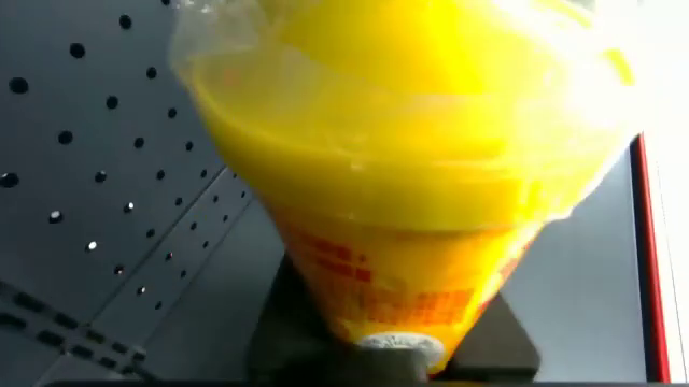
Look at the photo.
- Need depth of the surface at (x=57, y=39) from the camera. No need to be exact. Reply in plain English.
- Maybe 15 cm.
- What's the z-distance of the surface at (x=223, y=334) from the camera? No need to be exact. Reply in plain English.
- The depth is 23 cm.
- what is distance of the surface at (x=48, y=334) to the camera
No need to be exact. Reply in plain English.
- Roughly 18 cm from the viewpoint.
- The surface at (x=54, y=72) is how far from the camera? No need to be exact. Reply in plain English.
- The surface at (x=54, y=72) sits about 15 cm away.
